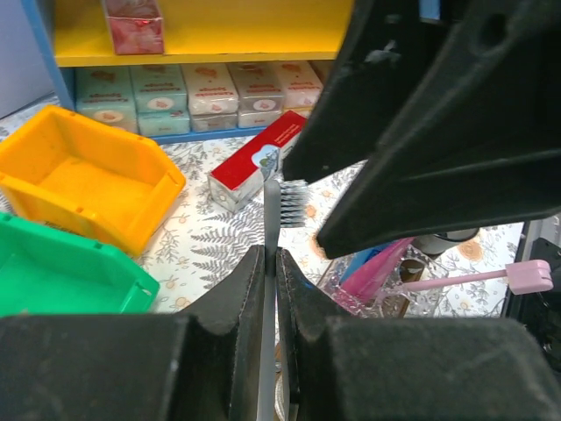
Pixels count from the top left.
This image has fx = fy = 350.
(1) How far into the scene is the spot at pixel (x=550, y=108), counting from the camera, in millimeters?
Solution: 100 millimeters
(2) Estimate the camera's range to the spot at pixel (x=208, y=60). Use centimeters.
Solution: 42.1 centimeters
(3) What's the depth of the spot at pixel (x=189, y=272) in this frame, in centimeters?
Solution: 40.0 centimeters
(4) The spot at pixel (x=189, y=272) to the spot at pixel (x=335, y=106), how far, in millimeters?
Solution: 302 millimeters
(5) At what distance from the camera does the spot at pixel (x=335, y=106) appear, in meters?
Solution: 0.151 meters
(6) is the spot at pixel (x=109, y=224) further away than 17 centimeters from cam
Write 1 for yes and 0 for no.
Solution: 1
